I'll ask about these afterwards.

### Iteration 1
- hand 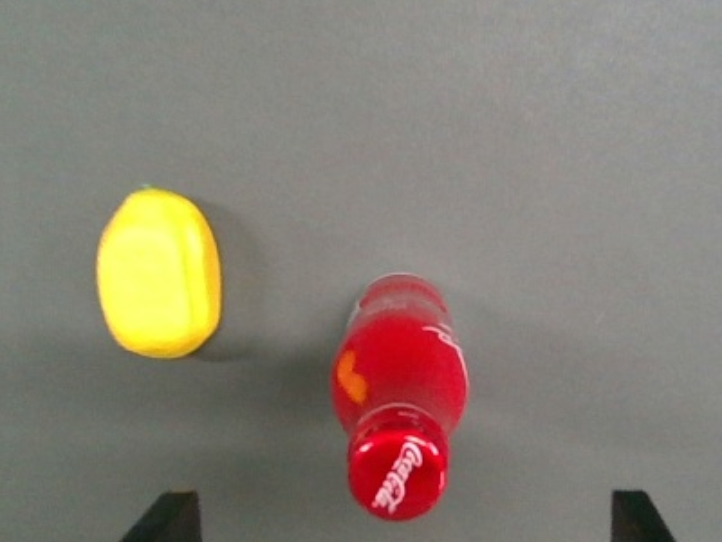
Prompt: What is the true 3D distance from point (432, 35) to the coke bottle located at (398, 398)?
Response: 20.9 cm

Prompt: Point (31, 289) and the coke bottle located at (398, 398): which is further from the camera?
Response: point (31, 289)


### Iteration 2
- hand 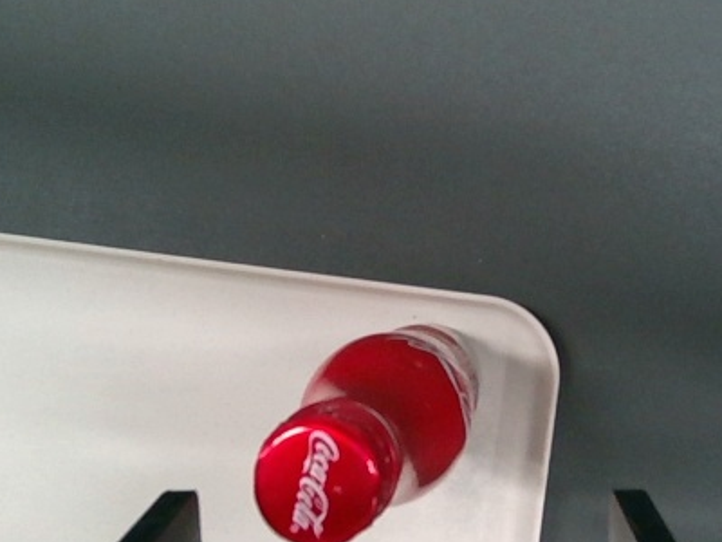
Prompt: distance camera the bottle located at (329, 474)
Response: 15.0 cm

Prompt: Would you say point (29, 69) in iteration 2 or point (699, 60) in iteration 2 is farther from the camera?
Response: point (29, 69) in iteration 2

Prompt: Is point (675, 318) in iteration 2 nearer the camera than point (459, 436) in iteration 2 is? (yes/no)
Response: no

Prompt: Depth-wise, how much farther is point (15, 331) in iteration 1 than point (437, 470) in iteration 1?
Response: 19.0 cm

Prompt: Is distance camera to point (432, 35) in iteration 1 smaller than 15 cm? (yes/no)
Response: no

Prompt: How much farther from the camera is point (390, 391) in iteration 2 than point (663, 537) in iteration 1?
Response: 8.1 cm

